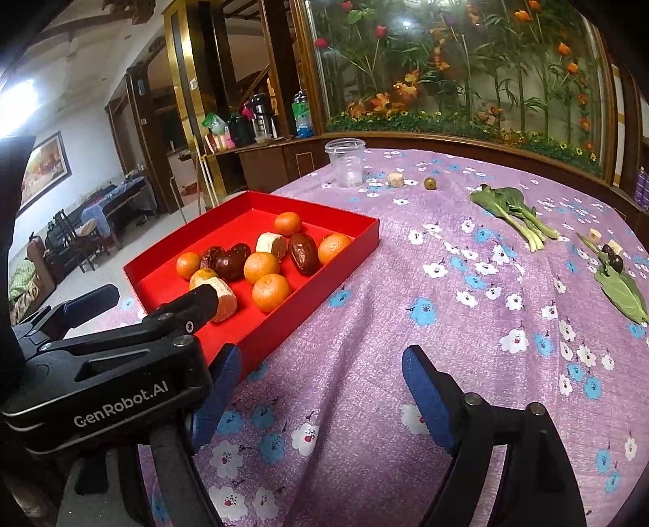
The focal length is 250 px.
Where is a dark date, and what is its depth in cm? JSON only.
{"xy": [303, 249], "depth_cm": 24.3}
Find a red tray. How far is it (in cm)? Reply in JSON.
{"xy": [242, 218], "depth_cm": 37.0}
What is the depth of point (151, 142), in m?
2.495
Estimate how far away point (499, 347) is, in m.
0.150
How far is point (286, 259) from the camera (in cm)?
27.2
